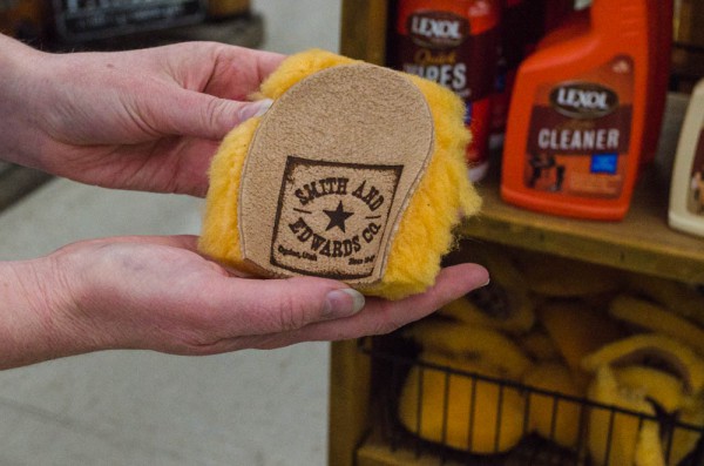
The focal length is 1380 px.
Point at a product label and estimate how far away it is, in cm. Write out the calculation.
Location: (582, 133)
Edge pixels: (555, 191), (617, 56)
Size in pixels = sqrt((617 - 555)^2 + (191 - 56)^2) = 149 px
Physical size: about 9.0 cm
Depth = focal length * physical size / size in pixels = 1380 * 9.0 / 149 = 83.4 cm
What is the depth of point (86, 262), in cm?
75.2
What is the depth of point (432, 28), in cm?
83.9
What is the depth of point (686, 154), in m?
0.834
